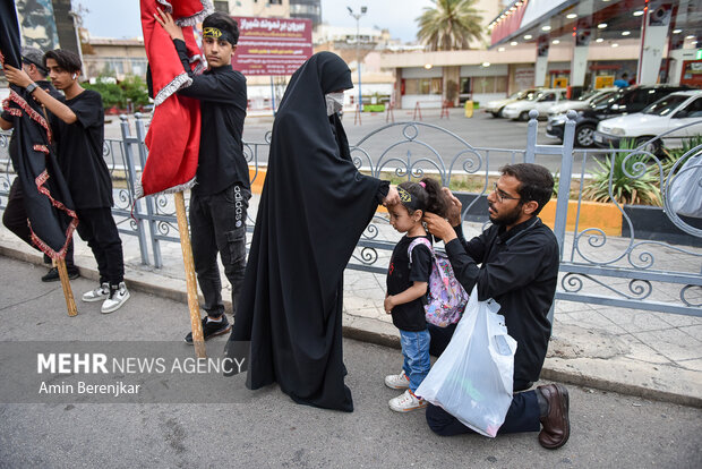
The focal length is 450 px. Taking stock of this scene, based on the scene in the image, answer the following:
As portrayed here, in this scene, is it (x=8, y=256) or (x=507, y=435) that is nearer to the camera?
(x=507, y=435)

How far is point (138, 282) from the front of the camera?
13.7ft

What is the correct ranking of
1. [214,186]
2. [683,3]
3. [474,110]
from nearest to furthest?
1. [214,186]
2. [683,3]
3. [474,110]

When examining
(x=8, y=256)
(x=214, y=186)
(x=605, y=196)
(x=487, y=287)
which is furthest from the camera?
(x=605, y=196)

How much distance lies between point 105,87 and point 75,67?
3950cm

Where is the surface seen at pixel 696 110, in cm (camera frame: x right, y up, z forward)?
(731, 262, 956)

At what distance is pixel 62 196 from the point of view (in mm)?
3525

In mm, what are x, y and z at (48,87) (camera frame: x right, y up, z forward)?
(-2367, 1146, 3535)

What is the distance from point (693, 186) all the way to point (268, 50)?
19.0 meters

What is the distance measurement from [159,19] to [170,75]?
0.35 meters

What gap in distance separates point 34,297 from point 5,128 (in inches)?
58.8

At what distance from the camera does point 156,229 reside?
4.38 metres

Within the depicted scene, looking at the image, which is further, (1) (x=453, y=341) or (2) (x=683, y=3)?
(2) (x=683, y=3)

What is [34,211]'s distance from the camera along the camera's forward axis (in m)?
3.44

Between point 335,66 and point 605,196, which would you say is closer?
point 335,66

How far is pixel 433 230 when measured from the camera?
2287mm

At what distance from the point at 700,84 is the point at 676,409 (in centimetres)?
1526

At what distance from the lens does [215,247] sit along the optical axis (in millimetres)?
3154

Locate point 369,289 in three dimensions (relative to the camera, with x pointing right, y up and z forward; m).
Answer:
(0.17, -0.50, 4.14)

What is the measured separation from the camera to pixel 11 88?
11.0ft

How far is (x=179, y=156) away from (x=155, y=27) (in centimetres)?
71

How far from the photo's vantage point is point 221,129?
2830mm

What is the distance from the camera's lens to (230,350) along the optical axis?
9.14 feet
